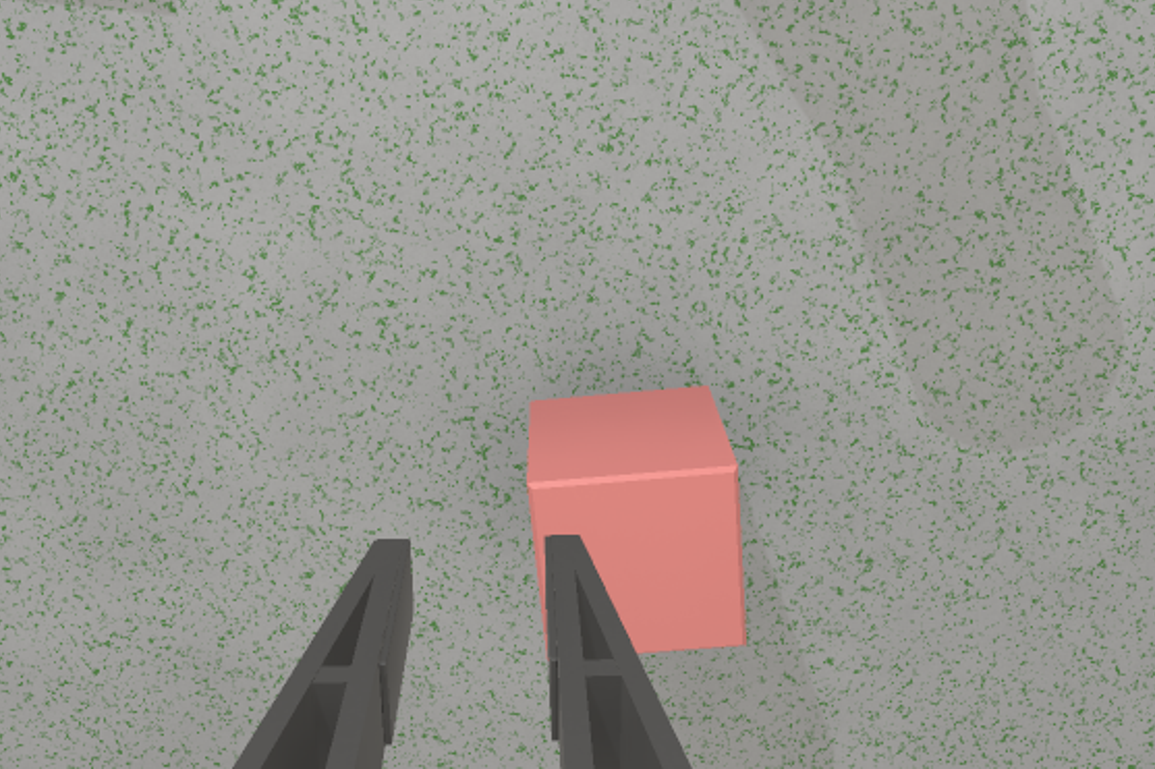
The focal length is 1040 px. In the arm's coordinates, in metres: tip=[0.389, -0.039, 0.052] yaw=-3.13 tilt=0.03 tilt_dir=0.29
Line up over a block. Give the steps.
Block: pixel (645, 510)
Going straight down, the gripper lands at: (504, 349)
Gap right in the image ≈ 0.027 m
Gap up in the image ≈ -0.017 m
Image right, in the arm's axes = (cos(yaw), sin(yaw)) = (cos(-3.13), sin(-3.13)) = (-1.000, -0.012)
Image up, in the arm's axes = (-sin(yaw), cos(yaw)) = (0.012, -1.000)
Move = gap right × image right + gap up × image up = 0.027 × (-1.000, -0.012) + (-0.017) × (0.012, -1.000) = (-0.027, 0.017) m
New position = tip + move = (0.389, -0.039) + (-0.027, 0.017) = (0.362, -0.022) m
Length of the move = √((-0.027)² + 0.017²) = 0.032 m
Lined up before moving (within 0.02 m)? 0.032 ≥ 0.02, so no
